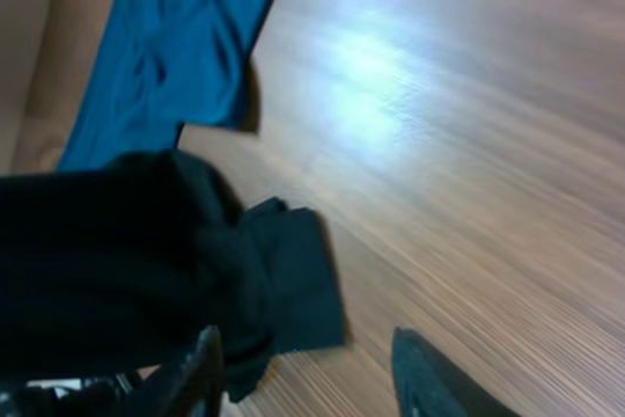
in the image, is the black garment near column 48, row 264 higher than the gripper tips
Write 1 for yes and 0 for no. 1
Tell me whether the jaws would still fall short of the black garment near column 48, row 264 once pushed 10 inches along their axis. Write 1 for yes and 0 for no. 0
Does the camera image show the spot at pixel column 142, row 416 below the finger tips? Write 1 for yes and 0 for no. 1
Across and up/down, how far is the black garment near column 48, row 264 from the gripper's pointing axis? left by 8.7 inches; down by 3.8 inches
